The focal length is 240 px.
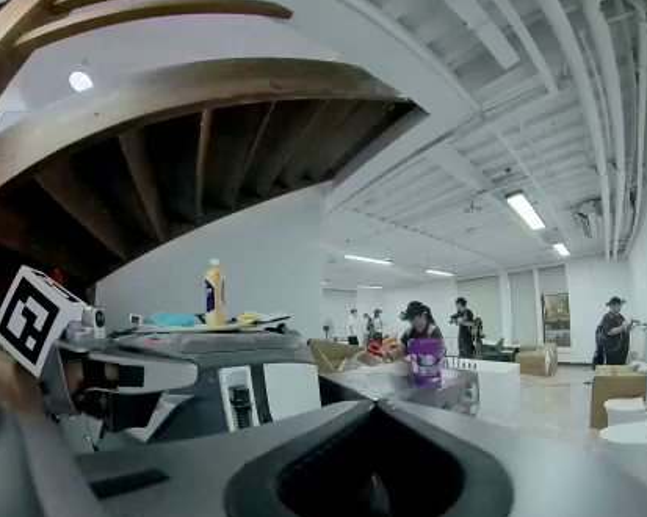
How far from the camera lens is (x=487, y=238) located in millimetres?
3881

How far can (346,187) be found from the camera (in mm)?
2308

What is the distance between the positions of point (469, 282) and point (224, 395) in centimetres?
578.7

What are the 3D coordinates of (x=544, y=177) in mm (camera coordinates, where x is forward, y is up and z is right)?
(1916, 1009, 2385)

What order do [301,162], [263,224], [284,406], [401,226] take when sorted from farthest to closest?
1. [401,226]
2. [263,224]
3. [301,162]
4. [284,406]

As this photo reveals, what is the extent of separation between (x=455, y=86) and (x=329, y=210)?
192.4 centimetres

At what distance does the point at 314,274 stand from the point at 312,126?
1283 millimetres

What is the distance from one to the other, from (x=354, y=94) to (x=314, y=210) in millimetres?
1392

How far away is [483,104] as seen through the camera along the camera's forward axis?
125.2 centimetres

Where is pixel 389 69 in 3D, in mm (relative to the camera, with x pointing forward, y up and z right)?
(1078, 1013, 296)

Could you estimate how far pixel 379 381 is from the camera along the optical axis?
905 mm

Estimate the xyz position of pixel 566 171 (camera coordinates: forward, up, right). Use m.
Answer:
(1.699, 1.061, 2.516)

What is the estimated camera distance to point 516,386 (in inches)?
99.88

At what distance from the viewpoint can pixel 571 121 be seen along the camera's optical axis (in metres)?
1.17

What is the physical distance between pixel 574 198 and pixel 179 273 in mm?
4422

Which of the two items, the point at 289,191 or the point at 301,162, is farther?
the point at 289,191

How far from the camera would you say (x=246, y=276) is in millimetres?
1935

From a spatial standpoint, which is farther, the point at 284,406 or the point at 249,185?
the point at 249,185

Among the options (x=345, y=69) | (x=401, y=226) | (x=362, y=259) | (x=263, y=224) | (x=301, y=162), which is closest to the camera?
(x=345, y=69)

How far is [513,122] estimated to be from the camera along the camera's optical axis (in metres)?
1.42

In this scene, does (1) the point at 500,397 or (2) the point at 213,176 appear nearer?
(2) the point at 213,176

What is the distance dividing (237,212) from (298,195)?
23.95 inches

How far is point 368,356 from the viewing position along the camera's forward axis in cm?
142.0
